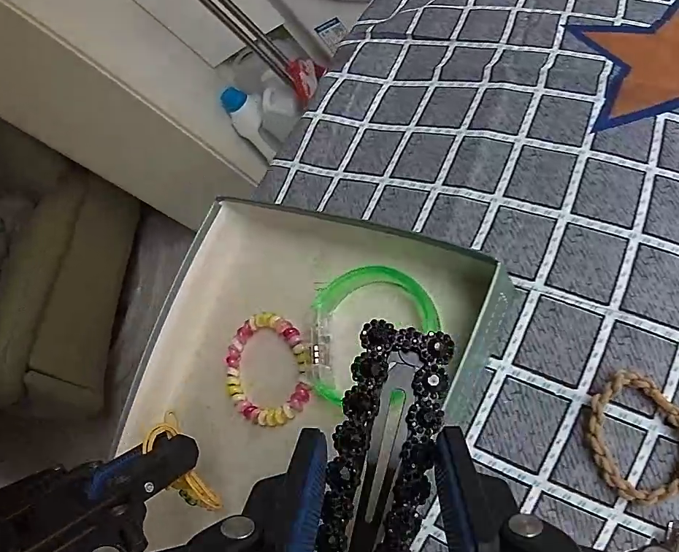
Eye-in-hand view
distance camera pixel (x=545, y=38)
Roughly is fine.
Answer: 10 in.
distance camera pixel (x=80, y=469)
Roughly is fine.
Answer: 6 in.
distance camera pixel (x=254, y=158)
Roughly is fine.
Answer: 45 in.
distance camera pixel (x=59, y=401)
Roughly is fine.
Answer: 37 in.
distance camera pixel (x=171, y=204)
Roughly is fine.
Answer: 44 in.
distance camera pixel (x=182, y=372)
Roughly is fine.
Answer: 12 in.
